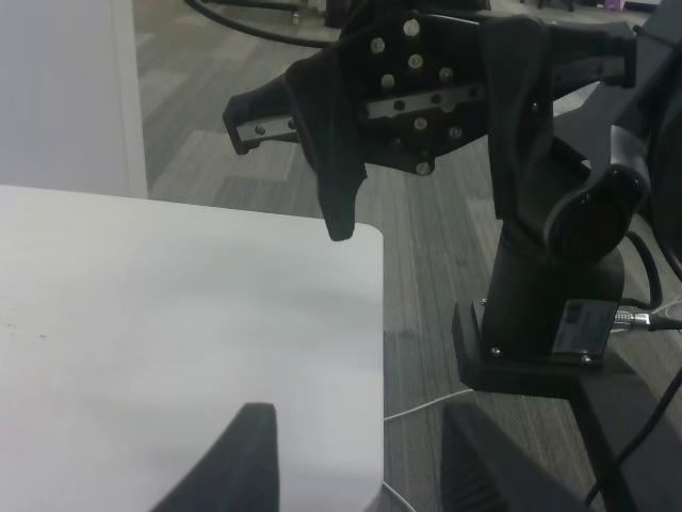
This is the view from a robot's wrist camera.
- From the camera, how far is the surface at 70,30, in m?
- about 0.975 metres
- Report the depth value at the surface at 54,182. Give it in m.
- about 0.990 metres
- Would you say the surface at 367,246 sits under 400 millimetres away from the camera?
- no
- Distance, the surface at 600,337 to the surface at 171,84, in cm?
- about 207.3 centimetres
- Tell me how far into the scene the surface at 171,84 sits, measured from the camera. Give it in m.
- about 2.262 metres
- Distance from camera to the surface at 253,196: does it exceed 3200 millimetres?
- no
